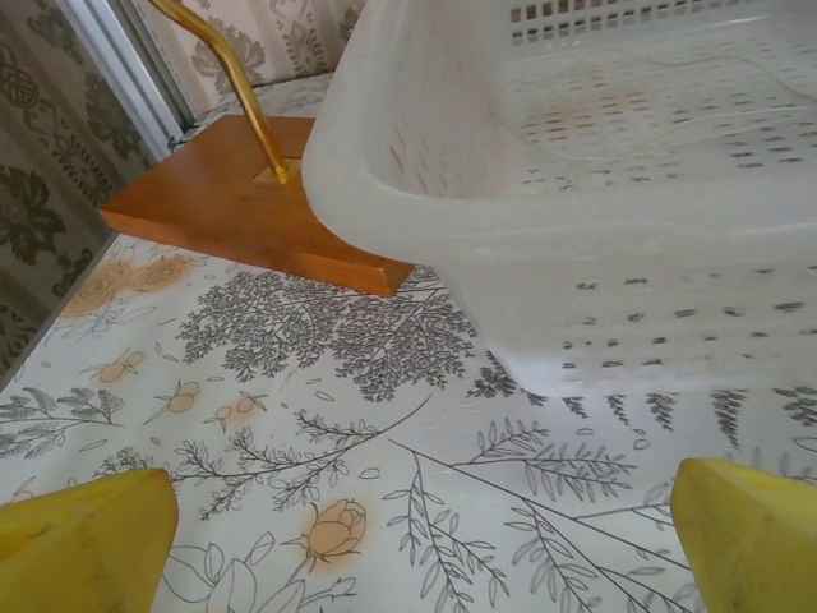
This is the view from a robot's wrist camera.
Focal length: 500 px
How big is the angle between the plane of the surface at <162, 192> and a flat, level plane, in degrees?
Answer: 3
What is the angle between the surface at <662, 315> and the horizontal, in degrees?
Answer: 75
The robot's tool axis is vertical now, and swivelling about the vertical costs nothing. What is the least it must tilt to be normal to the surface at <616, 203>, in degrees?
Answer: 5
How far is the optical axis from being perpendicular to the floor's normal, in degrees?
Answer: 45
